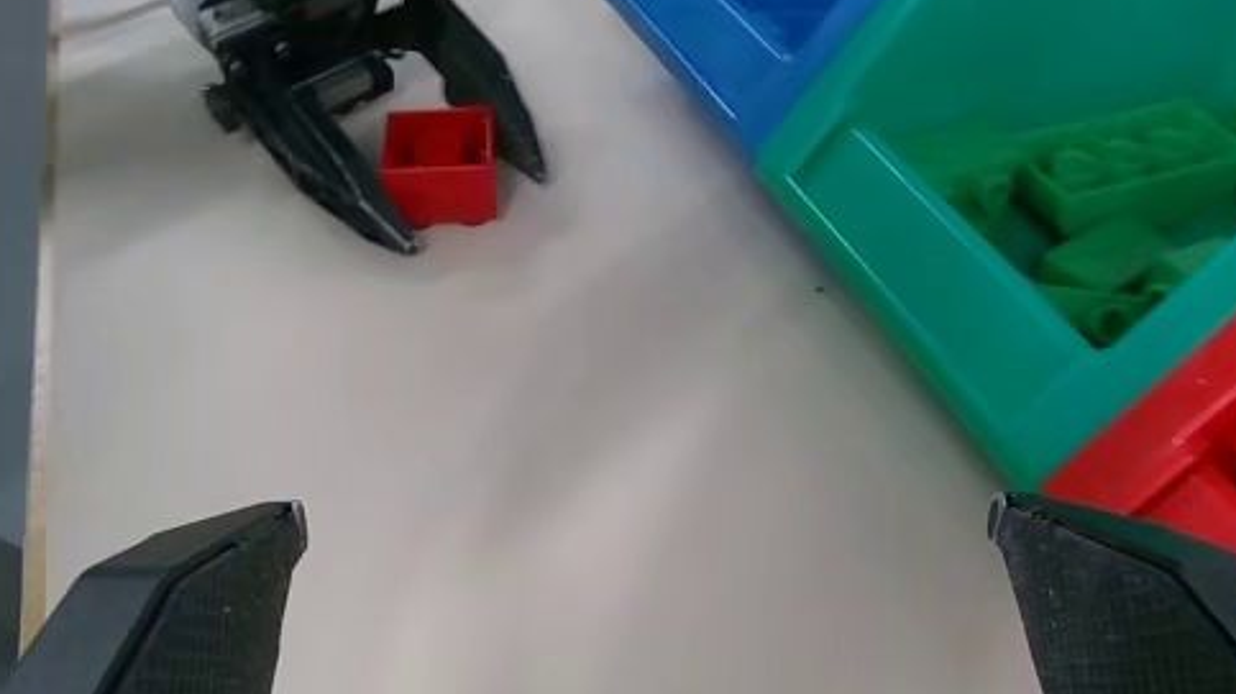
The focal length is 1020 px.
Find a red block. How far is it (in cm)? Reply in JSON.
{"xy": [441, 175], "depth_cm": 28.9}
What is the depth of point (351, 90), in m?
0.325
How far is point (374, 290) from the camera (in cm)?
29.5
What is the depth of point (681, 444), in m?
0.251
